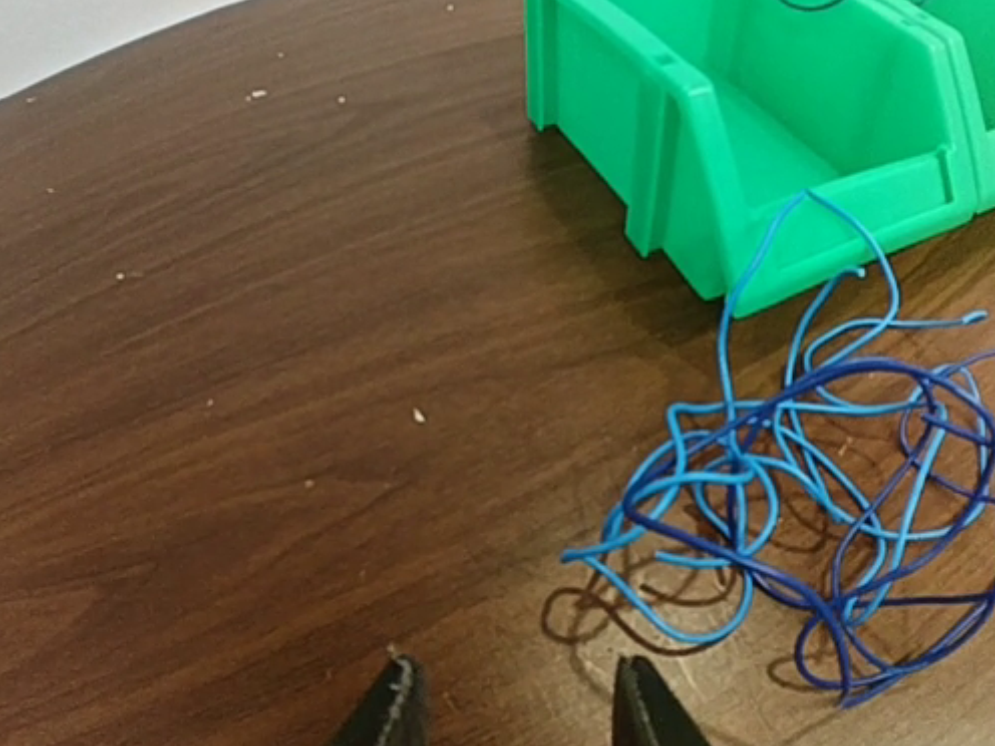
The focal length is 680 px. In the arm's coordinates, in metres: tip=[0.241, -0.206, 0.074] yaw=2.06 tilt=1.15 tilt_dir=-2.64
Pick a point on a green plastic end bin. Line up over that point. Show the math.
Green plastic end bin: at (841, 85)
Where the gripper would land: (525, 740)
Error right in the image ≈ 0.135 m
Error up in the image ≈ 0.222 m
Image right, in the arm's axes = (cos(yaw), sin(yaw)) = (cos(2.06), sin(2.06)) = (-0.470, 0.883)
Image up, in the arm's axes = (-sin(yaw), cos(yaw)) = (-0.883, -0.470)
Move = error right × image right + error up × image up = 0.135 × (-0.470, 0.883) + 0.222 × (-0.883, -0.470) = (-0.259, 0.015) m
Target = tip + move = (0.241, -0.206) + (-0.259, 0.015) = (-0.018, -0.191) m
Length of the move = √((-0.259)² + 0.015²) = 0.259 m
Lined up to begin with (within 0.02 m)? 0.259 ≥ 0.02, so no
